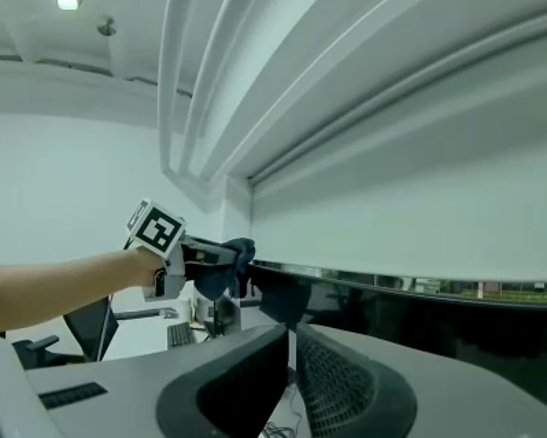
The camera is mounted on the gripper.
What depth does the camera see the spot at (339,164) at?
813 millimetres
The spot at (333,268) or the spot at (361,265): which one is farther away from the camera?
the spot at (333,268)
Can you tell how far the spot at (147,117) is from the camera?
2134 millimetres
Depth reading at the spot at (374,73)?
549 millimetres
